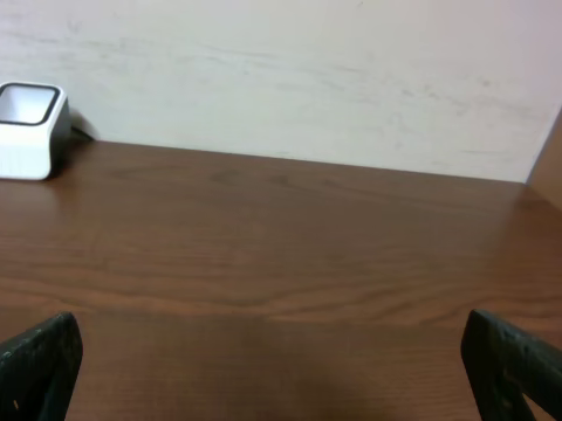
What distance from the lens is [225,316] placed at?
1.044ft

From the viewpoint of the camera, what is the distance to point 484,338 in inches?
3.51

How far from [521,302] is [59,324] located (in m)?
0.44

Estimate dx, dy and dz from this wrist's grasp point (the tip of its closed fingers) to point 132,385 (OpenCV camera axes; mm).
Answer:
(-97, 84, 158)

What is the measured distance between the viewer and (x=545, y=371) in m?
0.07

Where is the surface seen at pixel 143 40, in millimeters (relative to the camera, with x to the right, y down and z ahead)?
(-190, -236, 514)

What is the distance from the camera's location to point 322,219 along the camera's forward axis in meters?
0.48

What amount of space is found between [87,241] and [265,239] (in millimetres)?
183

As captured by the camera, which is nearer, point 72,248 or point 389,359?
point 389,359

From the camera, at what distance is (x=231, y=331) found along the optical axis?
306 mm

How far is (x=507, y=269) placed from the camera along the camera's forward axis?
17.58 inches

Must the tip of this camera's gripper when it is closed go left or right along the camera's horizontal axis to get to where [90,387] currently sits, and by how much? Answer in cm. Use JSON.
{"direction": "left", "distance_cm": 12.3}

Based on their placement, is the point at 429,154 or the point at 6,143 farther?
the point at 429,154

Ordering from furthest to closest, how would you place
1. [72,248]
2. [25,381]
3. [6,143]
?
[6,143]
[72,248]
[25,381]

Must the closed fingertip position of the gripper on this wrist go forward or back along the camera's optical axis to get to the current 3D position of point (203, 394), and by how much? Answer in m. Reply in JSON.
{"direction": "forward", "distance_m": 0.161}

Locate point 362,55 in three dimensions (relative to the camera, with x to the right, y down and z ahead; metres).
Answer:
(0.119, -0.227, 0.558)

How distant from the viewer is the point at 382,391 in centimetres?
28.1

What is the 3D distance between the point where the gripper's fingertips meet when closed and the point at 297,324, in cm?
23.8

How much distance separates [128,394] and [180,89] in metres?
0.43

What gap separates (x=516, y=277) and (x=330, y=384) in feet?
0.92

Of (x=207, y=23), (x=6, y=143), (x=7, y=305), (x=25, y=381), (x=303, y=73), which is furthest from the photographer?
(x=303, y=73)

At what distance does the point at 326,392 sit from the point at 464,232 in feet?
1.08

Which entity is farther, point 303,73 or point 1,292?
point 303,73

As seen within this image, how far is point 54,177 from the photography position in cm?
46.5

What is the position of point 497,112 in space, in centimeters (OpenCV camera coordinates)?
(35.0, -15.9, 62.6)

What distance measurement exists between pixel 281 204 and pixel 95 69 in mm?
328

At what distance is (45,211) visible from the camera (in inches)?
15.85
